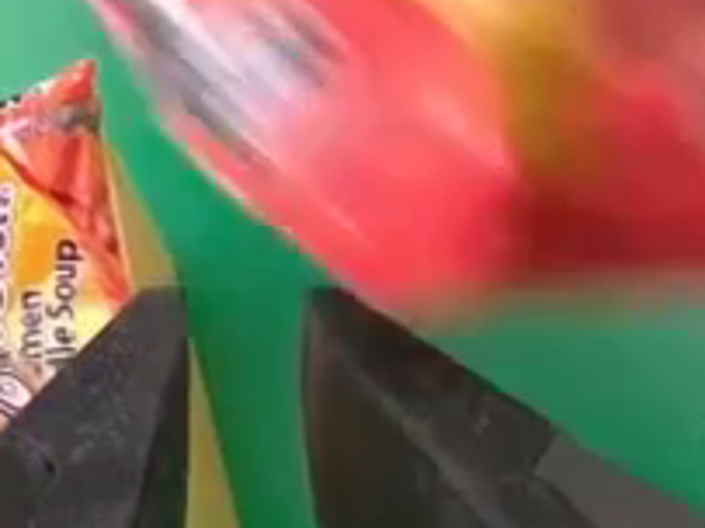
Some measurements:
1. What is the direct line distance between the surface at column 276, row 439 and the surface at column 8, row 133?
I'd say 5.0 inches.
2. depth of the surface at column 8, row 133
It's roughly 13.2 inches from the lens.
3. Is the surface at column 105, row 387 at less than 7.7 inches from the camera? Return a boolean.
True
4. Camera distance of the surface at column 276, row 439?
14.4 inches or so.
